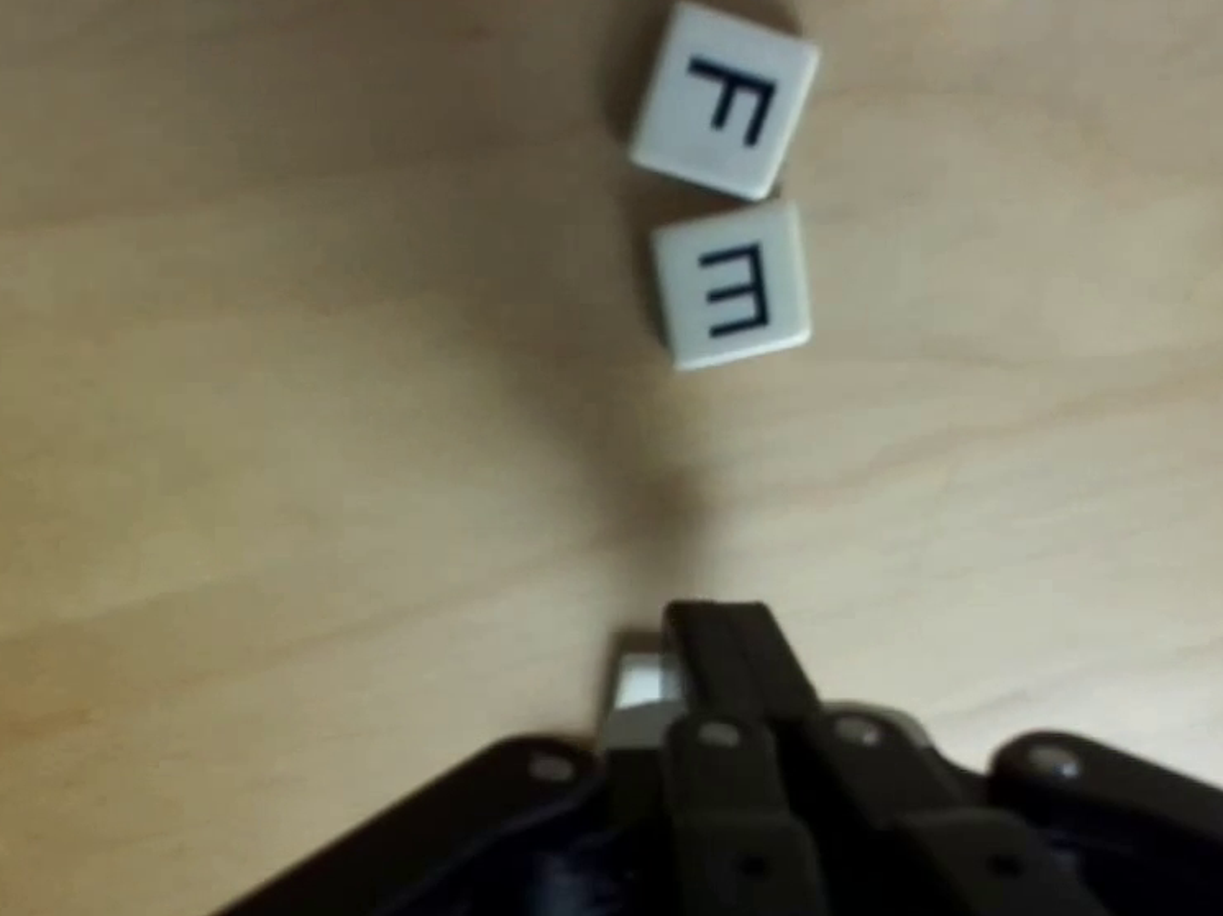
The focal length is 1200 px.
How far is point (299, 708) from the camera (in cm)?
18.5
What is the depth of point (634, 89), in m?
0.148
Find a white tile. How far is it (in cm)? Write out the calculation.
Location: (731, 81)
Edges: (652, 80), (795, 127)
Span in pixels = √((795 − 652)² + (127 − 80)²) = 151 px
True span ≈ 1.9 cm
Depth = focal length × true span ÷ span in pixels = 1200 × 1.9 ÷ 151 = 15.1 cm
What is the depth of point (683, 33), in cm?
14.1
